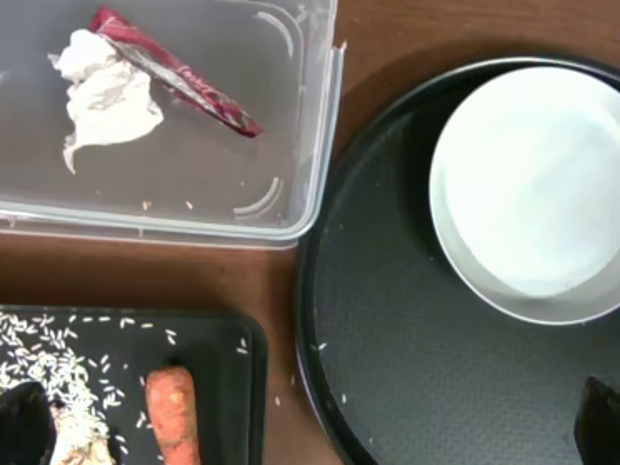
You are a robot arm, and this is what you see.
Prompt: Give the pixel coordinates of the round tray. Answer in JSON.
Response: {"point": [454, 400]}

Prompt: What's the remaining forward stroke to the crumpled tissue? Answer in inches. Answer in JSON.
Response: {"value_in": 10.7}

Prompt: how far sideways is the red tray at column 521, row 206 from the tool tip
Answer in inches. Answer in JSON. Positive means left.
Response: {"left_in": null}

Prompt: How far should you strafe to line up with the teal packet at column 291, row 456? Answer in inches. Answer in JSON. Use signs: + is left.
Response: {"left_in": null}

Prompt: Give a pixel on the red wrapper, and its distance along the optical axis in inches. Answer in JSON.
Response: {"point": [177, 75], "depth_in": 13.6}

